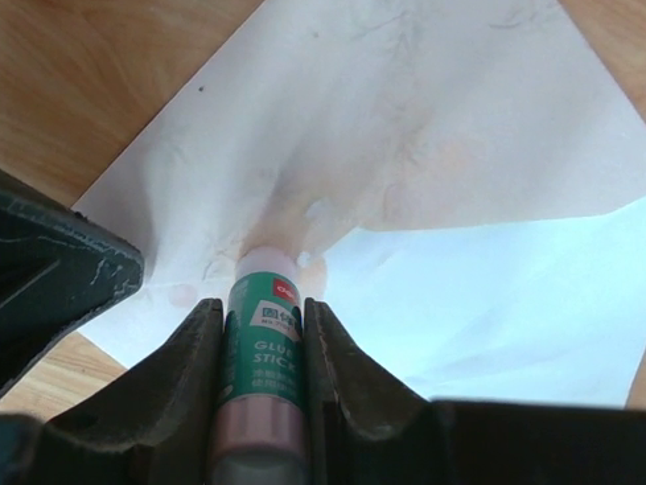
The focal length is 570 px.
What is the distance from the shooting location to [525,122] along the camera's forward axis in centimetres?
15.8

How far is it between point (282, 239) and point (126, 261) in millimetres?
45

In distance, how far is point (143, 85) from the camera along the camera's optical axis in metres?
0.145

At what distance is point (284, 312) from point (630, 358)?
4.90 inches

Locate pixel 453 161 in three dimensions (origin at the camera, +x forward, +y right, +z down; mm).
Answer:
(161, 35, -22)

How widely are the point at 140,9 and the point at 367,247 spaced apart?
0.292ft

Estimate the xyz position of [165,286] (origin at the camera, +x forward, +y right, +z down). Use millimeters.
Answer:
(168, -48, 13)

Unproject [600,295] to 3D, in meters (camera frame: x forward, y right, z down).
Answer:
(0.182, 0.084, 0.016)

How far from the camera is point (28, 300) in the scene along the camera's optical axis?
0.400 ft

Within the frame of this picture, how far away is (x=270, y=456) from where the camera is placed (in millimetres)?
96

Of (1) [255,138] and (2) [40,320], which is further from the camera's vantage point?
(1) [255,138]

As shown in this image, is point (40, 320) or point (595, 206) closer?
point (40, 320)

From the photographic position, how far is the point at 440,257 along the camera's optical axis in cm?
17.2

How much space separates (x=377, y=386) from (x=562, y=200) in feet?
0.342

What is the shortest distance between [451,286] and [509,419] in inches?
5.65

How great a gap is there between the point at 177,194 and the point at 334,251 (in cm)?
4.8

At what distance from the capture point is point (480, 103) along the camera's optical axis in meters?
0.155

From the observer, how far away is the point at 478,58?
0.150 m

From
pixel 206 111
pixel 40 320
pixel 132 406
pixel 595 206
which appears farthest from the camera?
pixel 595 206

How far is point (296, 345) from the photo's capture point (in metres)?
0.127

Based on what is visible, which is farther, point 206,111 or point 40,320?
point 206,111

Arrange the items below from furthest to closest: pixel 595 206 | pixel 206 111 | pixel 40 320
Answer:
pixel 595 206, pixel 206 111, pixel 40 320

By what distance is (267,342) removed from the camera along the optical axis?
121 mm
